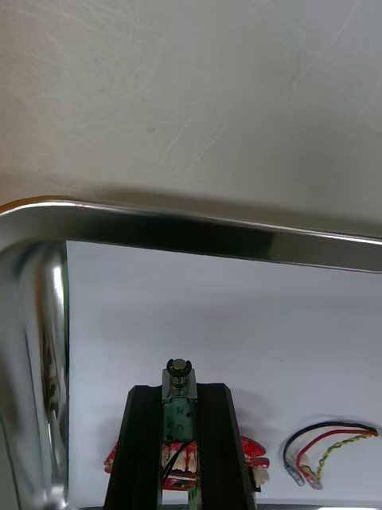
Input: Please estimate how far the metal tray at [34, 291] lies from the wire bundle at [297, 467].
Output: 202 mm
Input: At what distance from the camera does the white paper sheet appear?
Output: 150 mm
